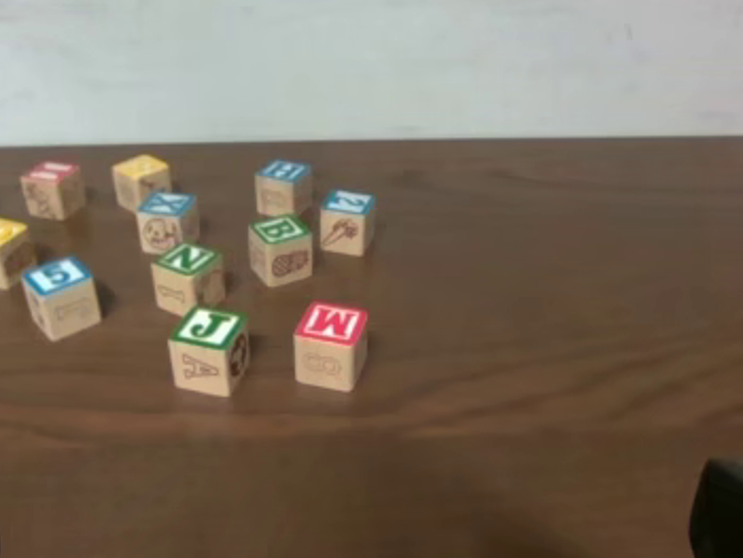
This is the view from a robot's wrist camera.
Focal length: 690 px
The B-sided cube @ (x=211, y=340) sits 0.33 m from the camera.
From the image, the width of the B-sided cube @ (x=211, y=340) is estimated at 0.04 m.
